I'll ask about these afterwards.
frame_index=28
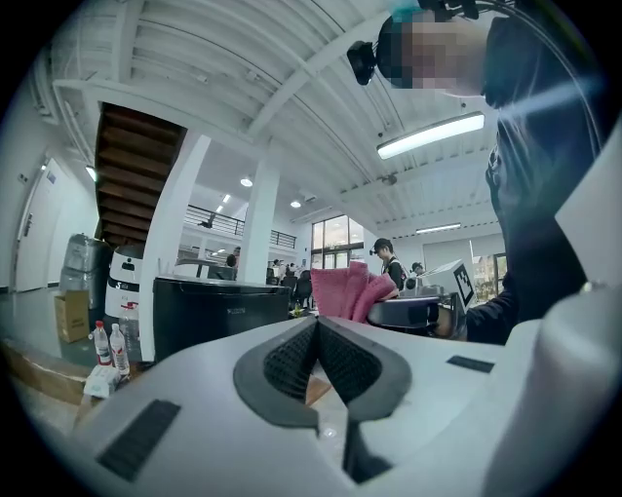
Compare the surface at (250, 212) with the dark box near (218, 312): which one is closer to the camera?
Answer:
dark box near (218, 312)
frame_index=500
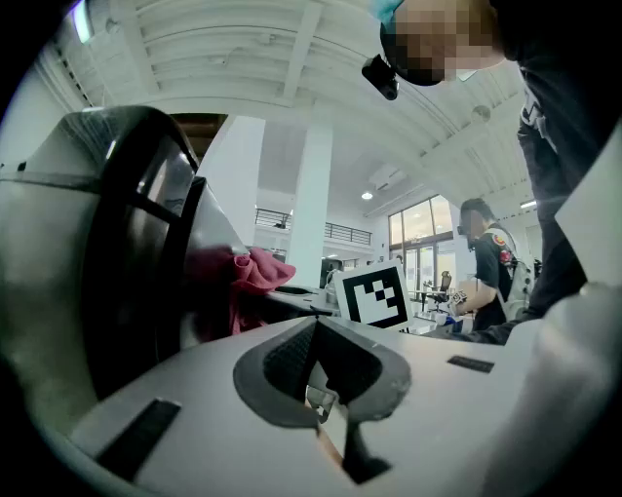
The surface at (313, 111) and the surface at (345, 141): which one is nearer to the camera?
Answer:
surface at (313, 111)
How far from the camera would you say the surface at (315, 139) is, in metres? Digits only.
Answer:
1.1
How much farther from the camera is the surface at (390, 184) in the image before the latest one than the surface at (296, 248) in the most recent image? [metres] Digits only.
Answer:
0.9
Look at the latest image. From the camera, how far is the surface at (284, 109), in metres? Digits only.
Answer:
1.1
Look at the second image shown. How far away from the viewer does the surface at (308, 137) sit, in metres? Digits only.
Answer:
1.0
